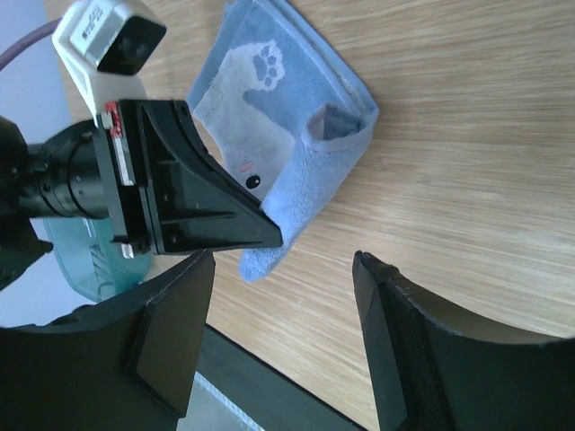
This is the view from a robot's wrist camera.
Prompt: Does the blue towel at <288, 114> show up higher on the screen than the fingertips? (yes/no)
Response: Yes

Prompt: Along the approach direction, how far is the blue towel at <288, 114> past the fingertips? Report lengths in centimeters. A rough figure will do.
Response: Around 15 cm

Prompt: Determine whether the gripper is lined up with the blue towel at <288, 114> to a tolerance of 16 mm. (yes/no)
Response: No

